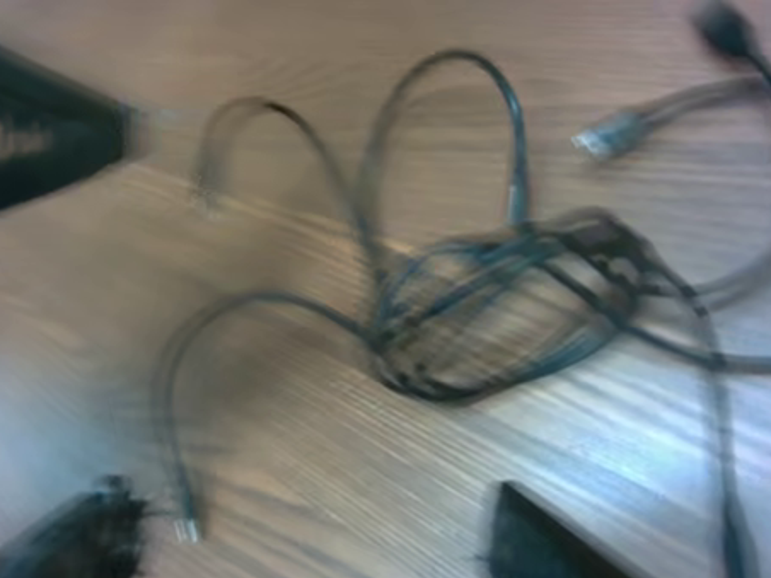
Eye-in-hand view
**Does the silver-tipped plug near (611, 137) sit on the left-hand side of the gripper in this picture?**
No.

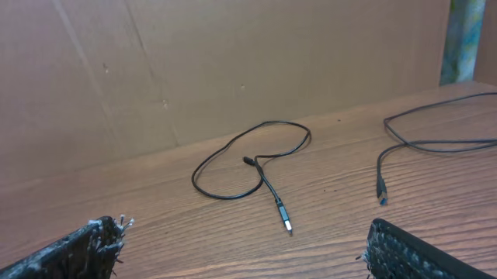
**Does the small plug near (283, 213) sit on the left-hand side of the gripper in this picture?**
No.

